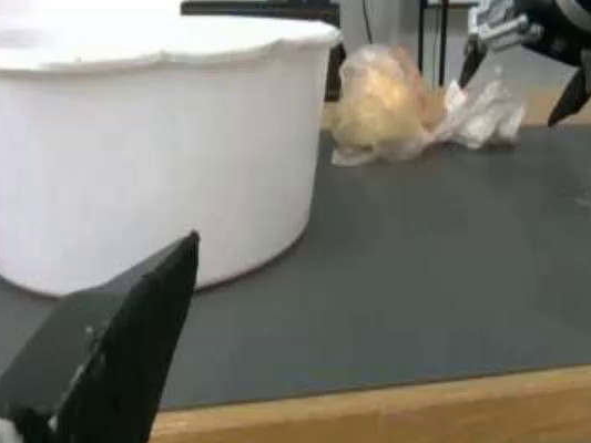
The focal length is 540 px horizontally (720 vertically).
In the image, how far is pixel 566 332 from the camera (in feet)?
0.79

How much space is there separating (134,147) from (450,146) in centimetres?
34.8

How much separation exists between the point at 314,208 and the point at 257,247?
0.10 metres

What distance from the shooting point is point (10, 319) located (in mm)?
270

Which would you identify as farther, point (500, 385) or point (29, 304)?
point (29, 304)

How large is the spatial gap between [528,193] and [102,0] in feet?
2.13

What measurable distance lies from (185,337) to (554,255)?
0.22 m

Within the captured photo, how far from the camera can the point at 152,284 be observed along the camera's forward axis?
0.11 meters

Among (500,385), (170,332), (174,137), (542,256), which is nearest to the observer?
(170,332)

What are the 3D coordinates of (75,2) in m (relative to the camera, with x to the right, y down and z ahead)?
(-0.305, -0.230, 0.814)

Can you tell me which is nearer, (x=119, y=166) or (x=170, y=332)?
(x=170, y=332)

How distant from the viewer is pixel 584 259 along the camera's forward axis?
0.30m

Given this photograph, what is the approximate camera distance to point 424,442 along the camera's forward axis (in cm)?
21.9

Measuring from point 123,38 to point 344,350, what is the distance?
266 mm

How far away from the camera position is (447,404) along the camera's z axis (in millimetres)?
212

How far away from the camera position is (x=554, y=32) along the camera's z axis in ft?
1.44

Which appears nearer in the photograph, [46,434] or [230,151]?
[46,434]

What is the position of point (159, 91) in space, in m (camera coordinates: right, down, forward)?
(-0.056, -0.041, 0.237)

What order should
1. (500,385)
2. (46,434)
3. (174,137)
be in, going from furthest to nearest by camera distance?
1. (174,137)
2. (500,385)
3. (46,434)

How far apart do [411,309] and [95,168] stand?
15.4cm

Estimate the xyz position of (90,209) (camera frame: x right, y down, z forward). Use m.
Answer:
(-0.091, -0.003, 0.256)

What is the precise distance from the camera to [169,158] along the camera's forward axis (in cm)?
25.1

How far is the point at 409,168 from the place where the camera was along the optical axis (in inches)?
17.86
